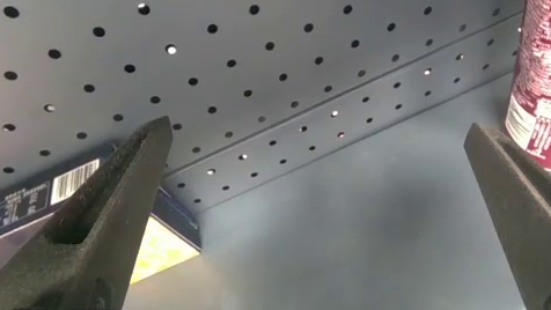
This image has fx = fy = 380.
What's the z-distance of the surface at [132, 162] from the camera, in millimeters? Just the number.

102

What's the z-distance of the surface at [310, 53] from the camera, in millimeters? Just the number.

232

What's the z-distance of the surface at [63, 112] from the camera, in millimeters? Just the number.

211

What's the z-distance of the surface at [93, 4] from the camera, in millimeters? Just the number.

176

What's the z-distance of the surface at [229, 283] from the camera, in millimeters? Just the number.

267

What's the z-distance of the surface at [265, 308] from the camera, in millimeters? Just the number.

251

